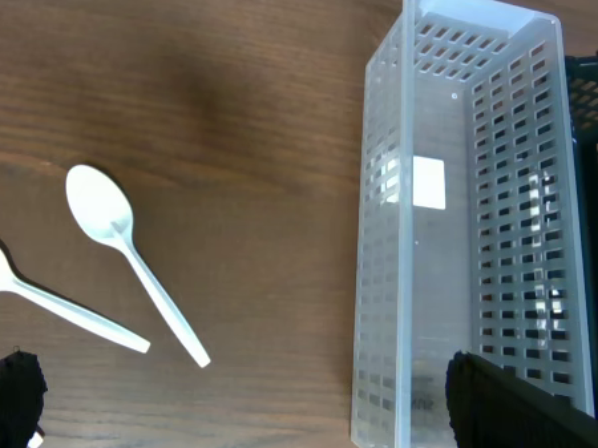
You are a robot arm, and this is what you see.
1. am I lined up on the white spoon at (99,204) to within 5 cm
no
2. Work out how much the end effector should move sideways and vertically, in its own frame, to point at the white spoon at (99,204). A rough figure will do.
left by 10 cm; down by 5 cm
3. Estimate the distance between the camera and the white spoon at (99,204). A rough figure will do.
roughly 31 cm
